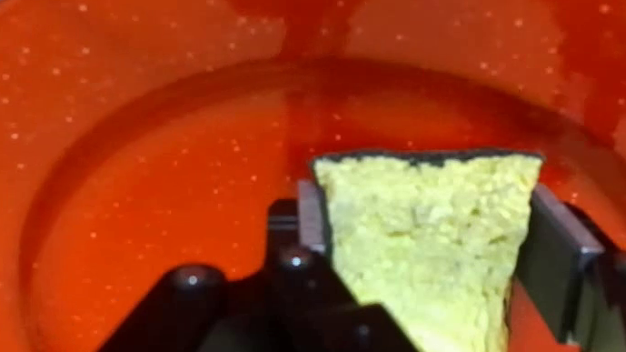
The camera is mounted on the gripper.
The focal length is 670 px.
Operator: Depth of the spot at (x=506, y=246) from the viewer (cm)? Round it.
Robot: Seen from the camera, the spot at (x=506, y=246) lies at a depth of 15 cm.
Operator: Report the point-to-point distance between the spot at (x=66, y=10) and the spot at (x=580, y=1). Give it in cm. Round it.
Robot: The spot at (x=66, y=10) and the spot at (x=580, y=1) sit about 10 cm from each other.
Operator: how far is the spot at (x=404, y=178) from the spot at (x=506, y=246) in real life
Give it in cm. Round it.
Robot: The segment joining the spot at (x=506, y=246) and the spot at (x=404, y=178) has a length of 3 cm.
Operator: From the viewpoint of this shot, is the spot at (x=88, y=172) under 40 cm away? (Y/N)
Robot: Y
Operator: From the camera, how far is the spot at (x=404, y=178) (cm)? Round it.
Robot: From the viewpoint of this photo, the spot at (x=404, y=178) is 15 cm away.
